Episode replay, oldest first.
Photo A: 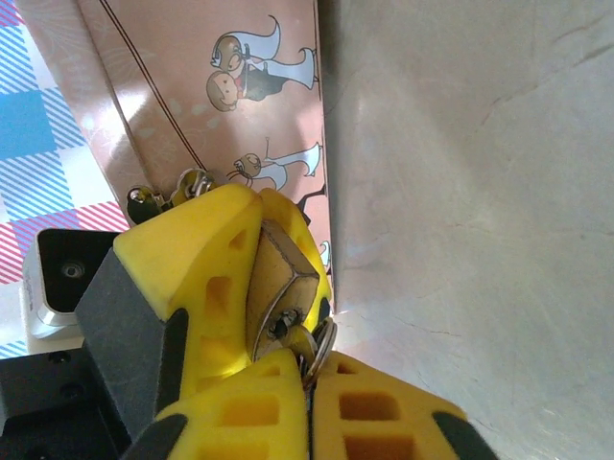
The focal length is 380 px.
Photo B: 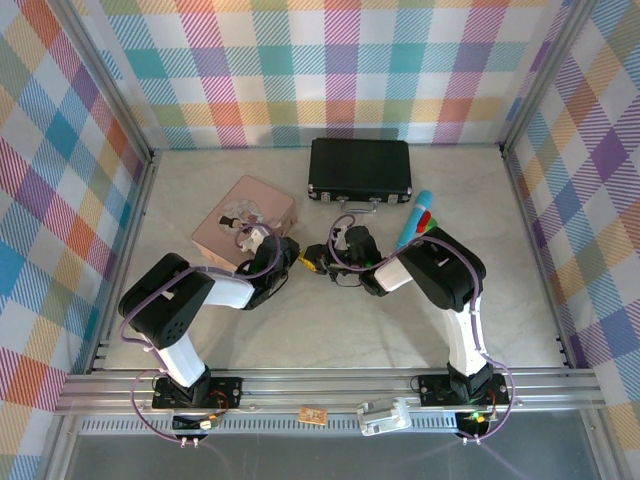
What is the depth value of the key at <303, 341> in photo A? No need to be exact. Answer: Estimated at 9 cm.
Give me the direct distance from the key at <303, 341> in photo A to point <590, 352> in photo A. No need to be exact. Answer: The distance is about 6 cm.
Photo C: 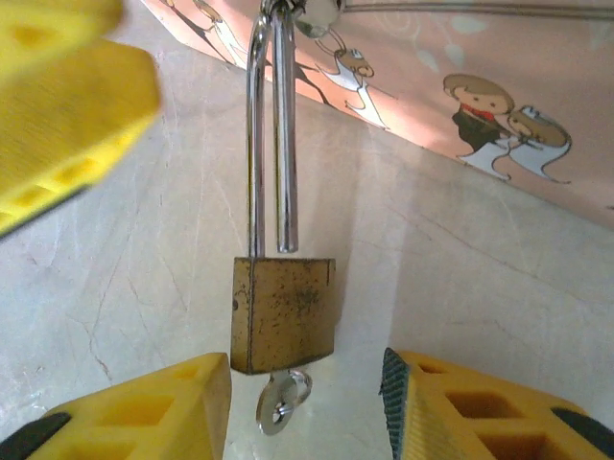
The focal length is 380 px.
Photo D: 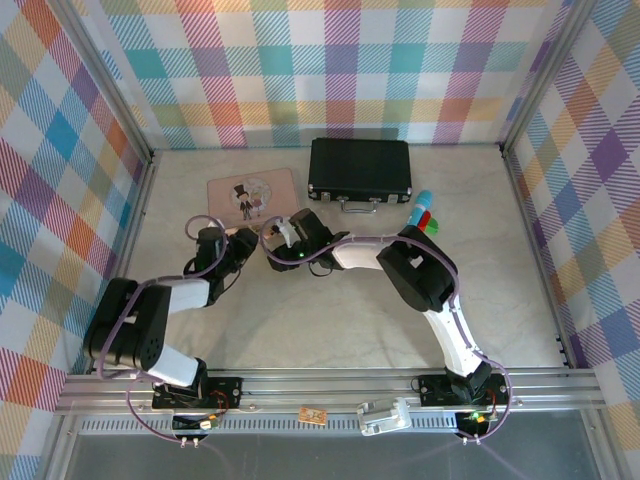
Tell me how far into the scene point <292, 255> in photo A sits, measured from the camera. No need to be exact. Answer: 10 cm from the camera.
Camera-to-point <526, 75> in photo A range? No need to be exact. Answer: Estimated at 7 cm.
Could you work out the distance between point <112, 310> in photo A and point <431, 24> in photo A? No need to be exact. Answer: It comes to 11 cm.
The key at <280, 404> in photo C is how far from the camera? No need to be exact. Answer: It's roughly 10 cm from the lens.
